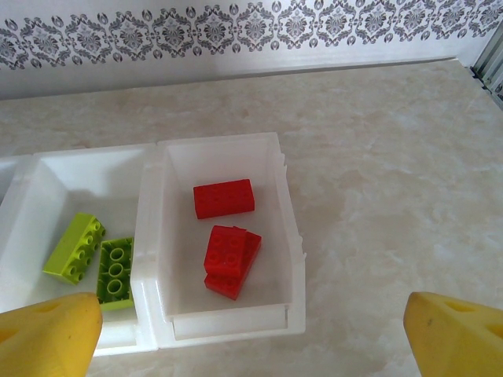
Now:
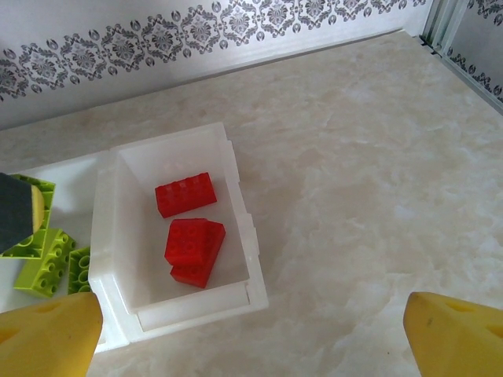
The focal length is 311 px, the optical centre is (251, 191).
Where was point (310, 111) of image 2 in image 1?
[355, 129]
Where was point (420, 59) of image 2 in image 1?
[471, 92]
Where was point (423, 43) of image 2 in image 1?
[474, 75]
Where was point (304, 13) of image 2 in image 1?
[362, 27]
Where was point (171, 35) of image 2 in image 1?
[224, 28]
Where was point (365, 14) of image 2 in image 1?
[423, 37]
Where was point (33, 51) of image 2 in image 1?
[82, 22]
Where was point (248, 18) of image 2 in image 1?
[306, 23]
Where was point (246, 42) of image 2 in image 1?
[298, 46]
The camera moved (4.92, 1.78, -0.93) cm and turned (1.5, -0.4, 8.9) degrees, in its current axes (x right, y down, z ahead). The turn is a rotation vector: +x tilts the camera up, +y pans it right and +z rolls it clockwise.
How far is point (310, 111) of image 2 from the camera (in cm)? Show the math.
In image 1: (355, 129)
Lens distortion: small
With the camera's turn undone = (355, 129) rotated by (-1.5, 0.4, -8.9) degrees = (347, 122)
Disparity in x = 347 - 310 = 37 px
Pixels from centre = 347 - 251 = 96 px
Depth = (focal length · move right - pixels from centre · move ahead) / disparity = (311 · 4.92 - 96 · (-0.93)) / 37 = (1530.12 - (-89.28)) / 37 = 1619.4 / 37 = 43.8 cm
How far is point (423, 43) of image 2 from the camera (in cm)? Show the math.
In image 1: (474, 75)
Lens distortion: small
With the camera's turn undone = (474, 75) rotated by (-1.5, 0.4, -8.9) degrees = (455, 51)
Disparity in x = 455 - 423 = 32 px
Pixels from centre = 455 - 251 = 204 px
Depth = (focal length · move right - pixels from centre · move ahead) / disparity = (311 · 4.92 - 204 · (-0.93)) / 32 = (1530.12 - (-189.72)) / 32 = 1719.84 / 32 = 53.7 cm
